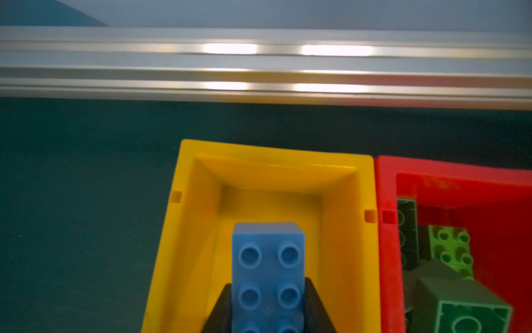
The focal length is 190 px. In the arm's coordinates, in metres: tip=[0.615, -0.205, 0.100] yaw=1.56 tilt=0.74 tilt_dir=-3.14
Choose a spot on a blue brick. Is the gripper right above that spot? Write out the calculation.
Blue brick: at (268, 245)
Going straight down, the gripper lands at: (259, 289)
Gap right in the image ≈ 0.005 m
Gap up in the image ≈ 0.021 m
Image right, in the arm's axes = (cos(yaw), sin(yaw)) = (cos(1.56), sin(1.56)) = (0.011, 1.000)
Image up, in the arm's axes = (-sin(yaw), cos(yaw)) = (-1.000, 0.011)
Move = gap right * image right + gap up * image up = 0.005 * (0.011, 1.000) + 0.021 * (-1.000, 0.011) = (-0.021, 0.005) m
Target = tip + move = (0.615, -0.205) + (-0.021, 0.005) = (0.594, -0.200) m
Distance to move = sqrt((-0.021)^2 + 0.005^2) = 0.022 m
Lined up (within 0.02 m)? 0.022 >= 0.02, so no
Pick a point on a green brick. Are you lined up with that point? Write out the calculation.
Green brick: at (444, 242)
Going straight down, the gripper lands at: (259, 289)
Gap right in the image ≈ 0.151 m
Gap up in the image ≈ 0.020 m
Image right, in the arm's axes = (cos(yaw), sin(yaw)) = (cos(1.56), sin(1.56)) = (0.011, 1.000)
Image up, in the arm's axes = (-sin(yaw), cos(yaw)) = (-1.000, 0.011)
Move = gap right * image right + gap up * image up = 0.151 * (0.011, 1.000) + 0.020 * (-1.000, 0.011) = (-0.018, 0.151) m
Target = tip + move = (0.615, -0.205) + (-0.018, 0.151) = (0.597, -0.054) m
Distance to move = sqrt((-0.018)^2 + 0.151^2) = 0.152 m
Lined up (within 0.02 m)? 0.152 >= 0.02, so no
